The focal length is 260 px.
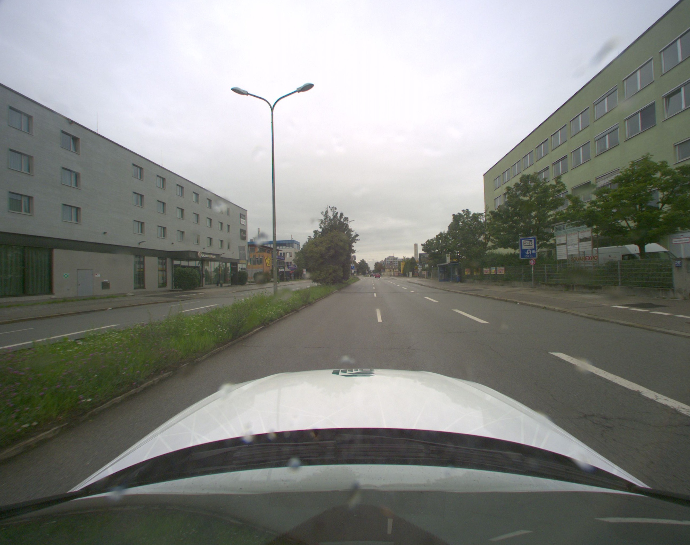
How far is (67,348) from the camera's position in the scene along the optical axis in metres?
4.16

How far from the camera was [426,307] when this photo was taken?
11694mm

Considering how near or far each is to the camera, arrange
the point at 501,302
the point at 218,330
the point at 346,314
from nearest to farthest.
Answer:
the point at 218,330 → the point at 346,314 → the point at 501,302

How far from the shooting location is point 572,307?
10.5m

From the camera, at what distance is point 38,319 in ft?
39.6

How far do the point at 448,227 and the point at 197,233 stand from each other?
37223 millimetres

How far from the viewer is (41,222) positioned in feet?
67.1

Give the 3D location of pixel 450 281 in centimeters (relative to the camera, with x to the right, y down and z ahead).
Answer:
(1449, 145, 3736)

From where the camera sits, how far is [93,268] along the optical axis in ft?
79.2

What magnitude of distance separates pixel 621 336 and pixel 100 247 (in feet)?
119

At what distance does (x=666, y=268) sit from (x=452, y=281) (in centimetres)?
2222

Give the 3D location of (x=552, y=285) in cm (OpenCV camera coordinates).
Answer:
(1362, 94, 1735)

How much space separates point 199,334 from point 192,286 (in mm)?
29229

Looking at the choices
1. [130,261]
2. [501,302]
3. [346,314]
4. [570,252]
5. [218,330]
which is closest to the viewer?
[218,330]

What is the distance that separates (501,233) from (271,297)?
21674 mm

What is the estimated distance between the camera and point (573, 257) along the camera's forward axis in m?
19.6

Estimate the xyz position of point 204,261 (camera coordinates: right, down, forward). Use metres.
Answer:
(-22.68, -1.49, 40.28)

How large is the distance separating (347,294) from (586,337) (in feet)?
48.9

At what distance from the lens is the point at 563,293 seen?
14.8m

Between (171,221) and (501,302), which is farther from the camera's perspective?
(171,221)

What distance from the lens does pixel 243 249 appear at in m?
45.7

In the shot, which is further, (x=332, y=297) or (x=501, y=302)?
(x=332, y=297)

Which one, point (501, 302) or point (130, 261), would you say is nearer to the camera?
point (501, 302)
